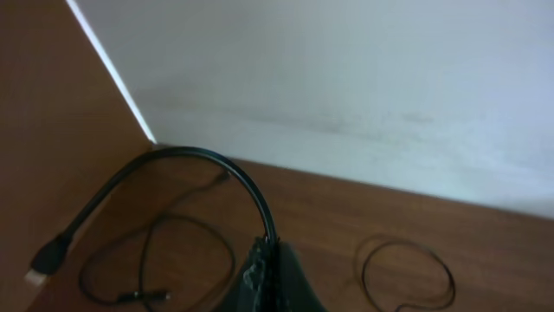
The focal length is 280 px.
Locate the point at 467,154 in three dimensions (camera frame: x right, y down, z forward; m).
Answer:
(0.296, -0.003, 0.436)

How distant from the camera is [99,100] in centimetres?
49.3

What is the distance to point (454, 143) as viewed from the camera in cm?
42.6

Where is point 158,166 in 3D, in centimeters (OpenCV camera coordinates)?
(-25.7, 2.2, 60.9)

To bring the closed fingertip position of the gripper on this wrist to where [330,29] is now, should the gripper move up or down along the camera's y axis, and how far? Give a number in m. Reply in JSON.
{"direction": "up", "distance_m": 0.194}

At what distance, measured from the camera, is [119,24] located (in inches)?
17.28

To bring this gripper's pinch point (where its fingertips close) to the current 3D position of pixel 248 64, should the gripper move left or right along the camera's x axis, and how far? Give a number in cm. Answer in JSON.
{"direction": "left", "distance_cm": 4.4}

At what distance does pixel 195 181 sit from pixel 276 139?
0.632 feet

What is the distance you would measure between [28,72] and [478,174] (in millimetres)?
692

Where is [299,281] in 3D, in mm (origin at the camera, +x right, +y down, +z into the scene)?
(5, 30, 67)

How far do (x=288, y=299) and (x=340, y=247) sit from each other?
1.437ft

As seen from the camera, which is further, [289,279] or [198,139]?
[198,139]

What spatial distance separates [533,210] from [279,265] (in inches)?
23.86

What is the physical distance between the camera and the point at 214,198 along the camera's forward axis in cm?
54.6

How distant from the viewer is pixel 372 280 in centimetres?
43.2

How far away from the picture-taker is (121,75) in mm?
522

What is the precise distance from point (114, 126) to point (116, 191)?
0.447 ft

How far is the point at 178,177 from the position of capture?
1.927 ft

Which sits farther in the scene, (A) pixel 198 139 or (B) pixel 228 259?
(A) pixel 198 139

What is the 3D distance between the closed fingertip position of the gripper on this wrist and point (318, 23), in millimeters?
331

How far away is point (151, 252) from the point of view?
1.576 feet

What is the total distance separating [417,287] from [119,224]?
52.0 centimetres

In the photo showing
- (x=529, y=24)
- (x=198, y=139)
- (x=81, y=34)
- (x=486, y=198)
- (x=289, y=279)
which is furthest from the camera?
(x=198, y=139)

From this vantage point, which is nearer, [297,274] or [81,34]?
[297,274]

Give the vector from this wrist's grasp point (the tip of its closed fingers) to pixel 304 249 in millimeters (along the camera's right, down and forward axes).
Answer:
(46, 121, 375)

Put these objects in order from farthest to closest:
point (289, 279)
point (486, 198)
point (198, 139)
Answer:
point (198, 139) > point (486, 198) > point (289, 279)

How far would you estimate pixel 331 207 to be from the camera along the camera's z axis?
520 millimetres
